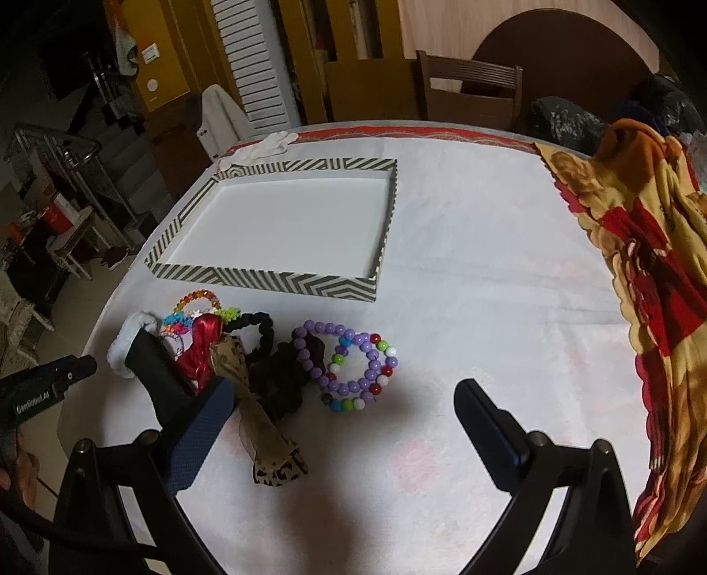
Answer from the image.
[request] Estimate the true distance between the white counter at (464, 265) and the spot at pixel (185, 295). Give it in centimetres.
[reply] ~33.0 cm
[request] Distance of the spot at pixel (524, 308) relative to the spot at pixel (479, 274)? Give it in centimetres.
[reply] I'd say 6.2 cm.
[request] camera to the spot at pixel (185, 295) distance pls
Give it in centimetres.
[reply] Somewhere near 29.7 cm.
